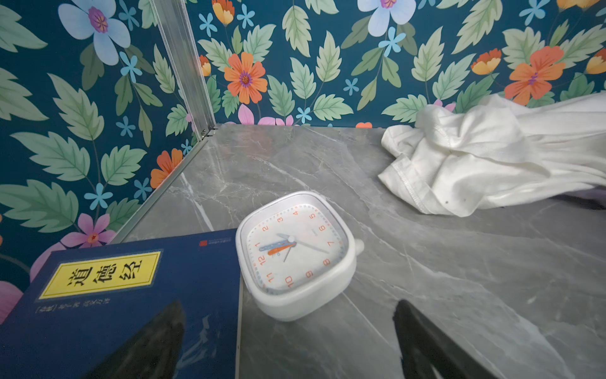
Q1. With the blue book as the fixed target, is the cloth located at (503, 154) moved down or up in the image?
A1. down

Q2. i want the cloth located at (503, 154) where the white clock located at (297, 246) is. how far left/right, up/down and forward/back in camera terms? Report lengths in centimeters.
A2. left: 22.2, down: 8.0 and back: 4.8

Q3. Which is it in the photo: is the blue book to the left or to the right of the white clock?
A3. left

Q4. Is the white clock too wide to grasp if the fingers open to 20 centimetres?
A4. nope

